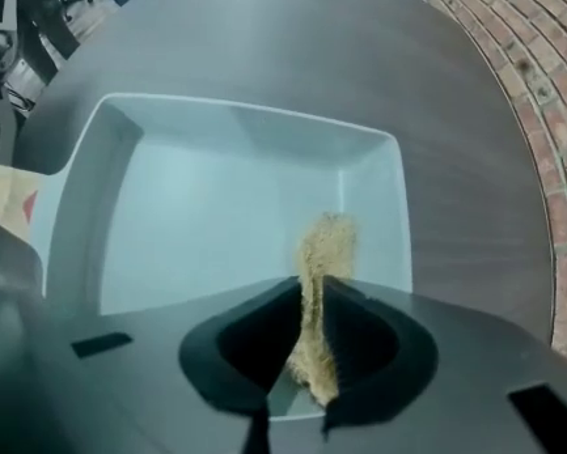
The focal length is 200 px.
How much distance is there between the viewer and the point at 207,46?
0.141 meters

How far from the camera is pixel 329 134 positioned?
114mm

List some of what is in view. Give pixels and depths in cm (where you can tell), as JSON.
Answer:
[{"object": "pan", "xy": [223, 198], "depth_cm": 12.8}, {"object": "scrubber", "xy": [322, 276]}]

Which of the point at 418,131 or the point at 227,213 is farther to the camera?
the point at 418,131

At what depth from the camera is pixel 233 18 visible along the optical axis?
14.9 cm

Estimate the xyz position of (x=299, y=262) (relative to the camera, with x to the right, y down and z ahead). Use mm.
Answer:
(10, 24, 135)

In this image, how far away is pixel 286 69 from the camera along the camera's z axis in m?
0.149

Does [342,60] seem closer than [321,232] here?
No

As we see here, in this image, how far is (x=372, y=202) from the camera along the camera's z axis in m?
0.122

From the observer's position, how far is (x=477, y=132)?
0.180 meters

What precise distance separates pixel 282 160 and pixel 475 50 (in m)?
0.682

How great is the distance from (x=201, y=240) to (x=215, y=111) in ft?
0.258

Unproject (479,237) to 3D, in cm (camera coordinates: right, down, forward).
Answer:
(20.7, 2.4, 15.6)

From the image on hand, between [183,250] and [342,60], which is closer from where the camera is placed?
[183,250]

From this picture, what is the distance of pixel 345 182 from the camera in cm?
13.9

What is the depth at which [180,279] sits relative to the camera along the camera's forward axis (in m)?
0.120

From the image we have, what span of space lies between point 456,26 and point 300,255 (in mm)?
786

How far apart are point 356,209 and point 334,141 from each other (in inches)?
2.01
